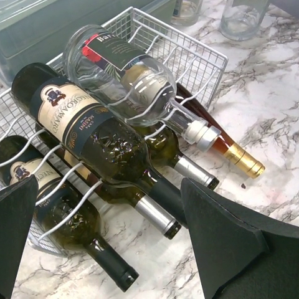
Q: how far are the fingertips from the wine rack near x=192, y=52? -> ~34 centimeters
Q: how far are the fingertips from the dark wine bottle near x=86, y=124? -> ~15 centimeters
